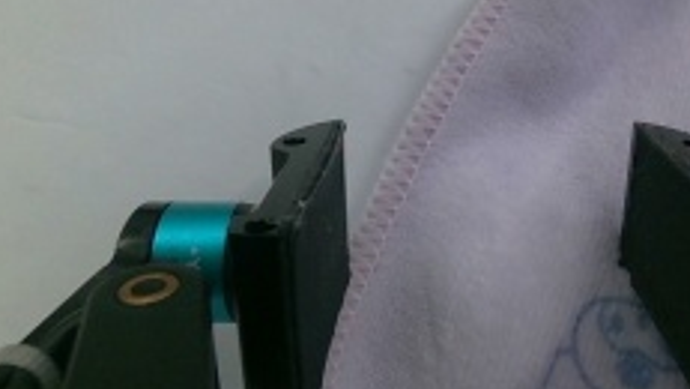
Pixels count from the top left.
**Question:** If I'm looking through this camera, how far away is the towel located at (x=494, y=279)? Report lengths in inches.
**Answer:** about 3.6 inches

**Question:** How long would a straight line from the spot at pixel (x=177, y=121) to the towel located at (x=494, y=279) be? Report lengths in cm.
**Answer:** about 6.5 centimetres

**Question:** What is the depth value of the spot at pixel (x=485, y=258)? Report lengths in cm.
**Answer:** about 9.2 centimetres

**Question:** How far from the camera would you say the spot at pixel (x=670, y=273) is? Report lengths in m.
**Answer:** about 0.082 metres

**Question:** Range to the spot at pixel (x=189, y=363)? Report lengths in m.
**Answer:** about 0.060 metres

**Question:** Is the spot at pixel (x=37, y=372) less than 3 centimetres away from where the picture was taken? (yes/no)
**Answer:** no

